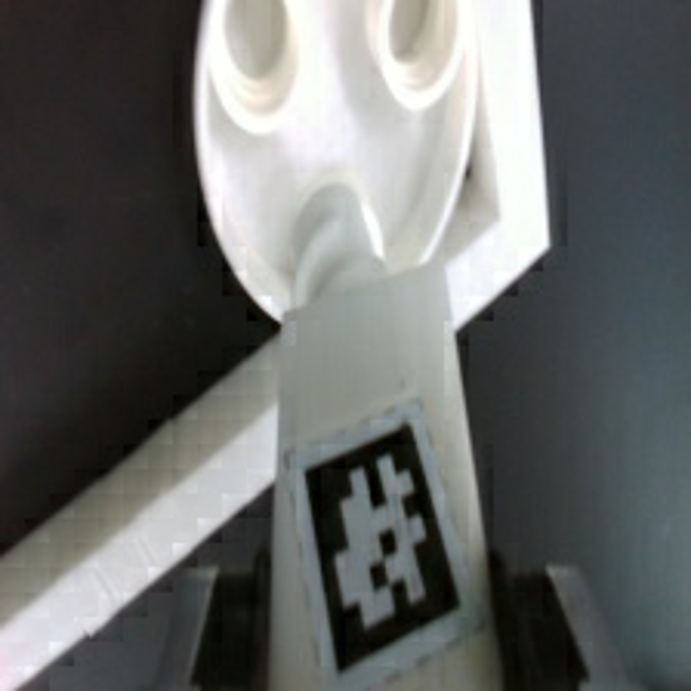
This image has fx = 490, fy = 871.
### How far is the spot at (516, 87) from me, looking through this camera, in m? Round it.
0.18 m

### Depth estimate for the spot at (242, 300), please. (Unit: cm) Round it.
22 cm

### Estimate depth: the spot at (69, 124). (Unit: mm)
180 mm

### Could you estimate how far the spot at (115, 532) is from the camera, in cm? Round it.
20 cm

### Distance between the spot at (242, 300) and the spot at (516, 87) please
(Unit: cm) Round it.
12 cm

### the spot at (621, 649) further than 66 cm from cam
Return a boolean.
false

